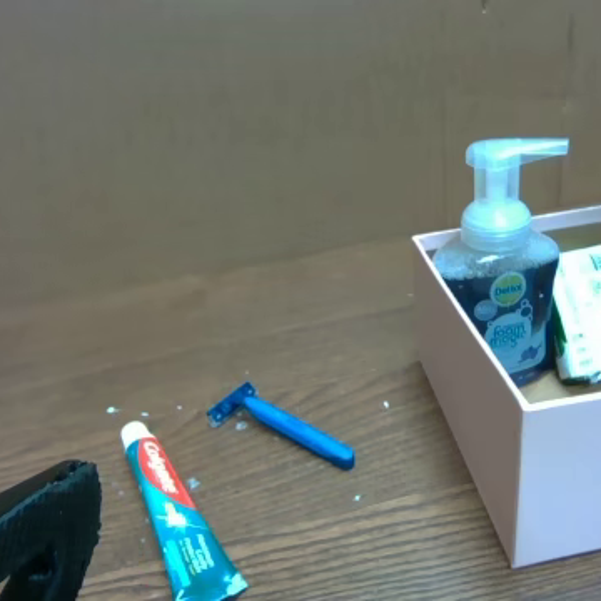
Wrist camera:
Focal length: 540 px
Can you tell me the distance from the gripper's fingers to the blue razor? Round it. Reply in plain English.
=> Approximately 27 centimeters.
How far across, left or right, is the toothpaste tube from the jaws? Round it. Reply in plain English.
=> It comes to 7 centimeters left.
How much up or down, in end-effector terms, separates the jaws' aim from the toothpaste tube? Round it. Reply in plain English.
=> The toothpaste tube is 17 centimeters down.
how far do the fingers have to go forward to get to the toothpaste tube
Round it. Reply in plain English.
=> 11 centimeters more.
